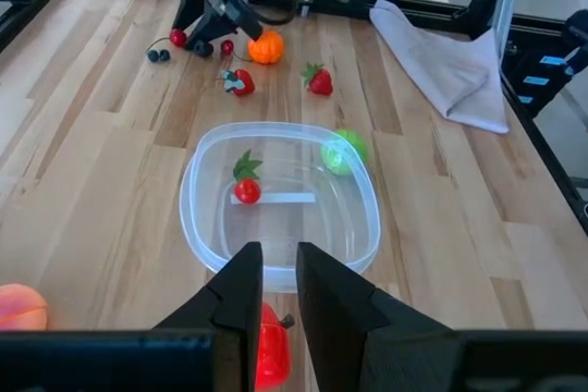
(1) Robot, how far forward along the approach axis is the red fruit at column 272, row 351 from your fingertips?
Options: 209 mm | 48 mm | 100 mm | 23 mm
Solution: 100 mm
(2) how far up or down should you move the gripper, in its own frame, to line up on the red fruit at column 272, row 351?
Options: 129 mm down | 129 mm up
Solution: 129 mm down
